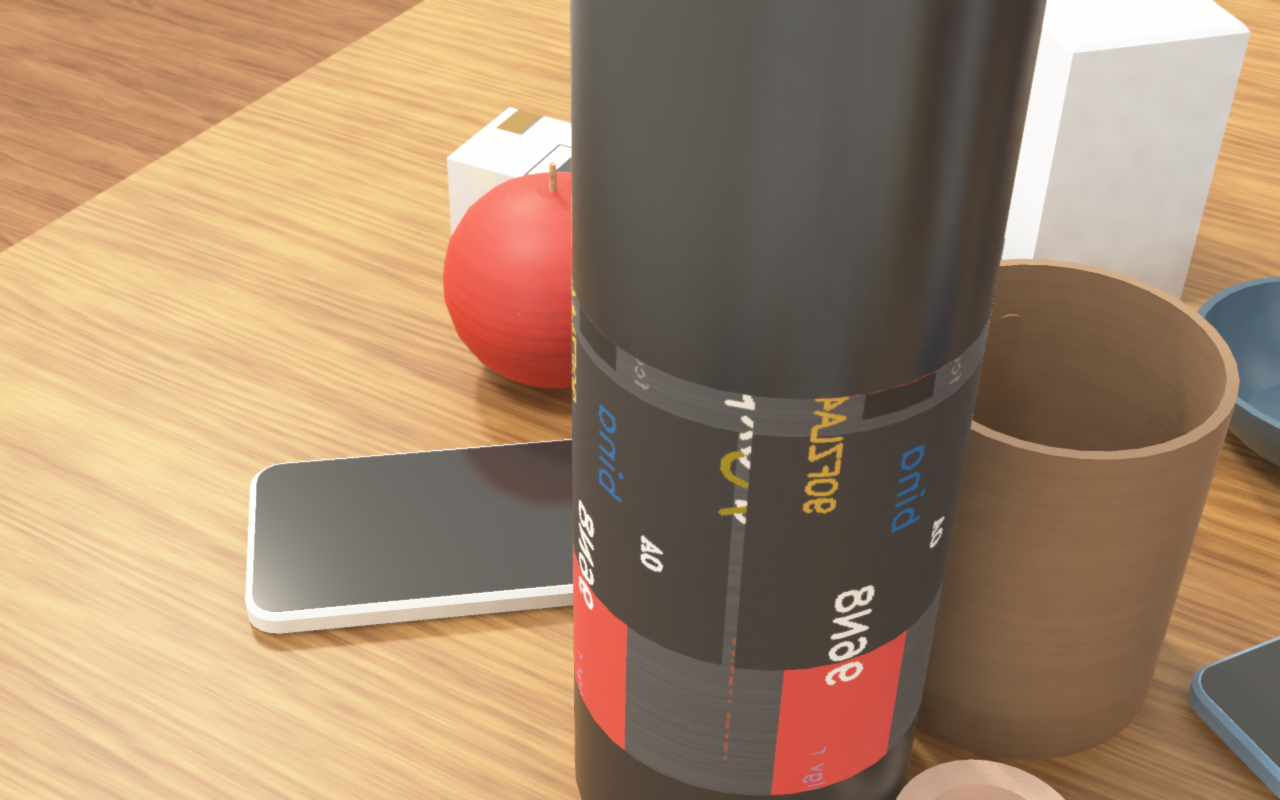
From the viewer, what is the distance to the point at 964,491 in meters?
0.40

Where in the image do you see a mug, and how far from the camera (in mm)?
[1069,521], 391 mm

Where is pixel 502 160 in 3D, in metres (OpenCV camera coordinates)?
(-0.051, -0.089, 0.613)

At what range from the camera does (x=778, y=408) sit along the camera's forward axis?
0.31 metres

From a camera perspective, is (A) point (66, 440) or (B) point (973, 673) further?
(A) point (66, 440)

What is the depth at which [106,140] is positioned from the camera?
226.9cm

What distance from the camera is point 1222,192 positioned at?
686 mm

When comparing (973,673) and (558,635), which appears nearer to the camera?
(973,673)

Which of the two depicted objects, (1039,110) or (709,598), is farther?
(1039,110)

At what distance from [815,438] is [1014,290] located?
15.3 centimetres

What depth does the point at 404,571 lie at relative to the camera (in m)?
0.48

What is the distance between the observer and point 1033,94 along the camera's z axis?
0.56 m

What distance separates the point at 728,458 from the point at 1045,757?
0.568 feet

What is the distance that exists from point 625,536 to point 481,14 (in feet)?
1.68

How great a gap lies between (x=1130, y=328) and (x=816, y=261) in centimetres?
18.3

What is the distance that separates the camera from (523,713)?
452 millimetres

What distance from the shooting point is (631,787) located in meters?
0.40

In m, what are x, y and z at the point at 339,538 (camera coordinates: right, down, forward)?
(-0.090, 0.041, 0.495)
